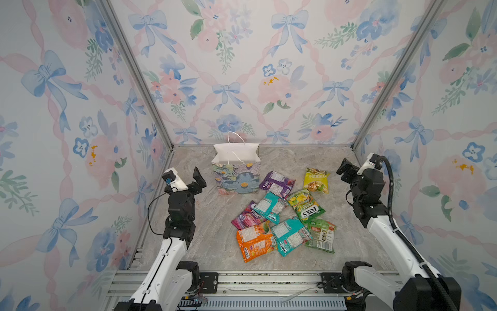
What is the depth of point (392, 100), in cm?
95.1
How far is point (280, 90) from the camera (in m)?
0.995
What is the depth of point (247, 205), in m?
0.957
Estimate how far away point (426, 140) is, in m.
0.760
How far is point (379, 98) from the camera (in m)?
0.994
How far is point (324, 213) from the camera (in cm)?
93.7
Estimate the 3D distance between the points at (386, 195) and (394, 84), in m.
0.545
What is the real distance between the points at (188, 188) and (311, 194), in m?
0.625
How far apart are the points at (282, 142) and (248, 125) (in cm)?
26.6
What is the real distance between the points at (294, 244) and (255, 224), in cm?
18.6
